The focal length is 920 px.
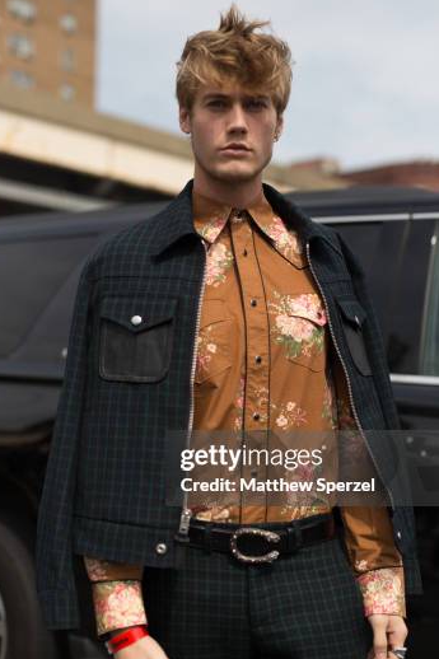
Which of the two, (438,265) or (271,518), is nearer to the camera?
(271,518)

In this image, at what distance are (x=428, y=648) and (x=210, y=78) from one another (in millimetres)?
1607

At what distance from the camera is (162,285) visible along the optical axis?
1.73 m

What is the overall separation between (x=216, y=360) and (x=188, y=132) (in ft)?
1.46

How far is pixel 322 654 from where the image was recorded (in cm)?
167

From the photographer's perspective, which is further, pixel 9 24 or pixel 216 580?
pixel 9 24

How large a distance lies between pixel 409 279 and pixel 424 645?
105cm

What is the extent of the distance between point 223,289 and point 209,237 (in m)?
0.11

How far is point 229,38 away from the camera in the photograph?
65.7 inches

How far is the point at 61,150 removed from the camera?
1071 inches

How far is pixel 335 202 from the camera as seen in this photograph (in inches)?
120

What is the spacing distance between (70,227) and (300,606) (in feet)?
7.23

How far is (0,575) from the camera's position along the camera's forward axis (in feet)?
10.4

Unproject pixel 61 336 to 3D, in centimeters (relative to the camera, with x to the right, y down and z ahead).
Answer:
(-57, 3, 332)

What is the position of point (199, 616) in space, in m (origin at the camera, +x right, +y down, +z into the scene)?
(-0.04, 0.51, 1.65)

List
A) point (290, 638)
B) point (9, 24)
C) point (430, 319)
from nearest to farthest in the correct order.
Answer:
point (290, 638) < point (430, 319) < point (9, 24)

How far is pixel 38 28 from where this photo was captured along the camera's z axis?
72.8 metres

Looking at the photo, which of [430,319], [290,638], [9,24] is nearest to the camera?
[290,638]

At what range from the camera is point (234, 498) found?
5.60ft

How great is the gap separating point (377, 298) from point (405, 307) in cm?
10

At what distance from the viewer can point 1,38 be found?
231 ft

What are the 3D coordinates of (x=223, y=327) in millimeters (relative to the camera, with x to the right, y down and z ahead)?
(7, -4, 1715)

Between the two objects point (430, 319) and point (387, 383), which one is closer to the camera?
point (387, 383)
